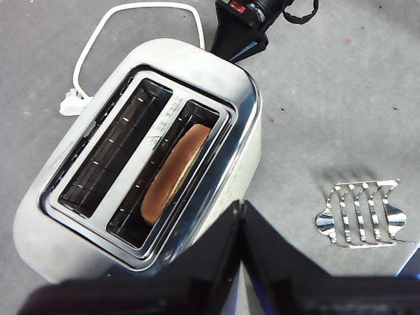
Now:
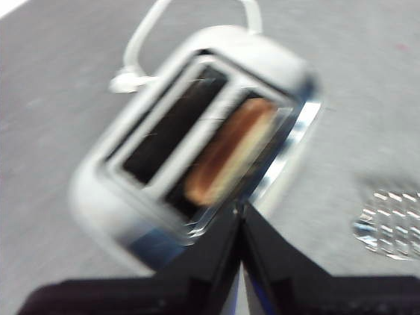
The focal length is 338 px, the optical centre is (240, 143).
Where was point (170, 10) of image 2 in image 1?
[114, 26]
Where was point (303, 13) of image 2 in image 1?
hidden
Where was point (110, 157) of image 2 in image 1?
[55, 188]
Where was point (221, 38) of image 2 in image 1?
[158, 53]
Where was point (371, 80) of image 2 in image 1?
[320, 76]
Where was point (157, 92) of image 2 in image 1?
[96, 115]
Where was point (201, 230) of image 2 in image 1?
[153, 253]
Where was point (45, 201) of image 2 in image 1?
[4, 237]
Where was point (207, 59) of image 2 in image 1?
[146, 75]
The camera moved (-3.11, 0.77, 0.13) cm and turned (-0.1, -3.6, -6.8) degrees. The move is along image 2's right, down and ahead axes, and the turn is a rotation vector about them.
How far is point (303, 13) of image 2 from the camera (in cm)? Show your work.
Match in image 1: hidden, so can't triangulate
Depth ≈ 57.1 cm
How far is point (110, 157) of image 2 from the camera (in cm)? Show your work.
Match in image 1: (55, 188)
Lens distortion: small
With the camera's turn undone = (55, 188) rotated by (0.1, 3.6, 6.8) degrees = (78, 166)
Shift in x = 78 - 110 = -32 px
Pixels from centre = 78 - 240 = -162 px
Depth = (focal length * move right - pixels from centre * move ahead) / shift = (338 * (-3.11) - (-162) * 0.13) / (-32) = (-1051.18 - (-21.06)) / (-32) = -1030.12 / (-32) = 32.2 cm
